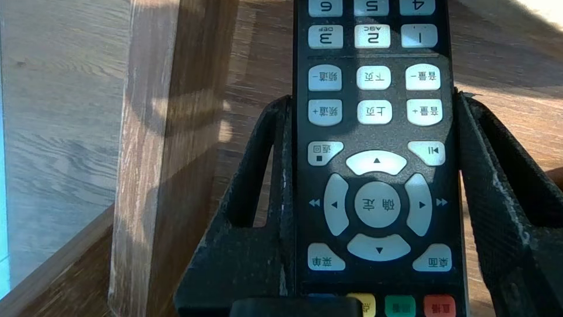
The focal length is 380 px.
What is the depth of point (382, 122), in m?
0.088
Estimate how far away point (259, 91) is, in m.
0.168
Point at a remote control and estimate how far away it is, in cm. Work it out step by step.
Position in the image: (380, 246)
Opposite edges: (294, 108), (452, 104)
Size in pixels = √((452 - 294)² + (108 - 104)²) = 158 px
Physical size ≈ 3.7 cm
Depth = focal length · physical size / size in pixels = 380 · 3.7 / 158 = 8.9 cm
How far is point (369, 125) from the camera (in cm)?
8.8
